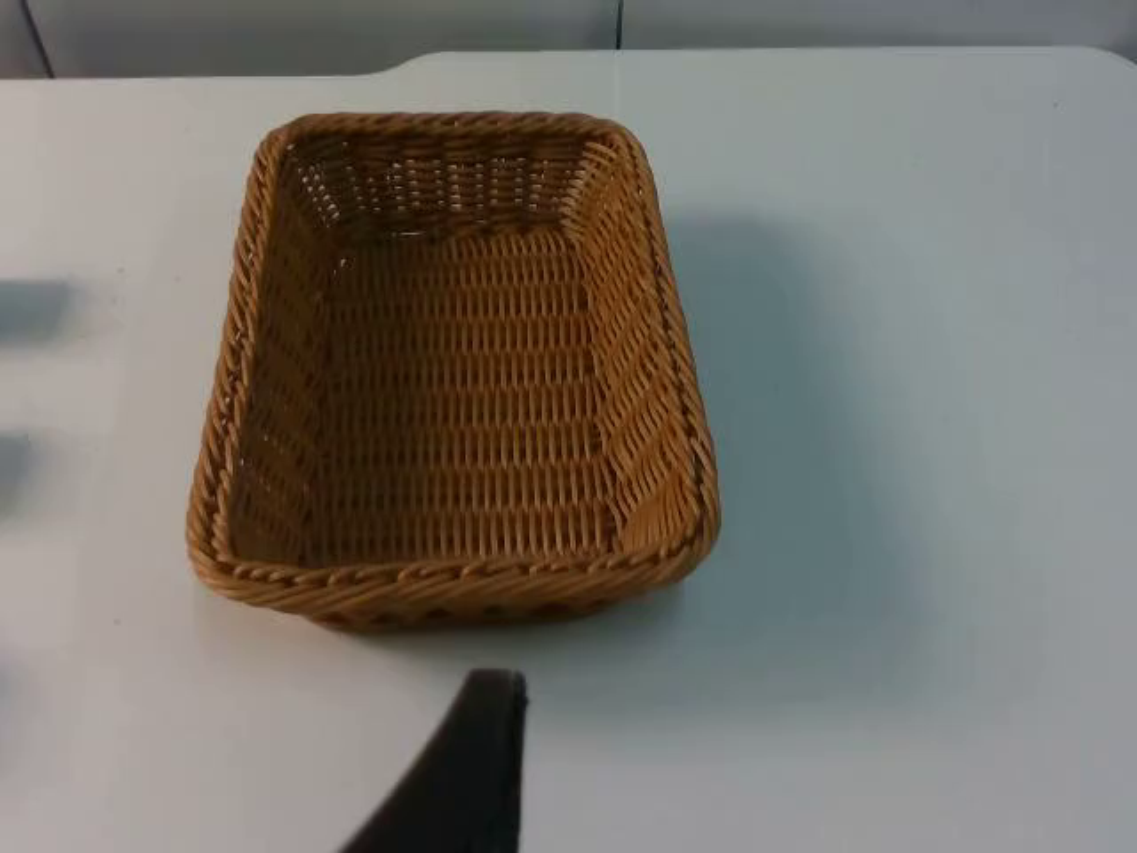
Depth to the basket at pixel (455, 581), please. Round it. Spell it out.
sixteen inches
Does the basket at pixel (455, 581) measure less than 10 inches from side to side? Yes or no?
yes
